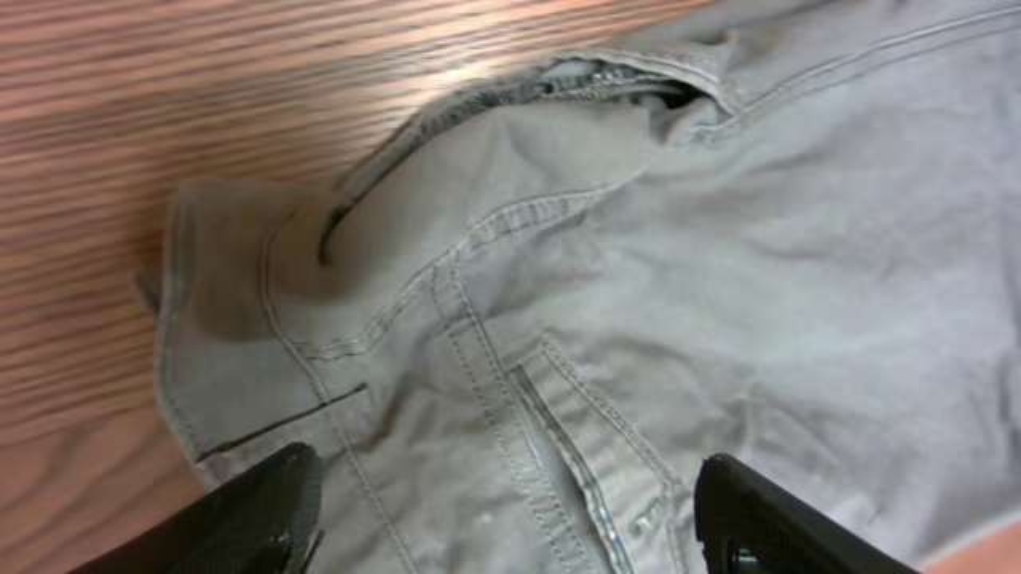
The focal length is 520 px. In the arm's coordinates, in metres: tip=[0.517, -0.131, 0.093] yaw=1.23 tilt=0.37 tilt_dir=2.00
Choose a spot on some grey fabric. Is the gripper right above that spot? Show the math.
Grey fabric: at (720, 273)
Going straight down, the gripper lands at: (438, 332)
Gap right in the picture ≈ 0.113 m
Gap up in the picture ≈ 0.018 m
Picture right, in the arm's axes = (cos(yaw), sin(yaw)) = (cos(1.23), sin(1.23)) = (0.334, 0.942)
Picture up, in the arm's axes = (-sin(yaw), cos(yaw)) = (-0.942, 0.334)
Move = gap right · picture right + gap up · picture up = 0.113 · (0.334, 0.942) + 0.018 · (-0.942, 0.334) = (0.021, 0.112) m
Target = tip + move = (0.517, -0.131) + (0.021, 0.112) = (0.538, -0.019) m
Distance to move = √(0.021² + 0.112²) = 0.114 m
Lined up (within 0.02 m)? 0.114 ≥ 0.02, so no
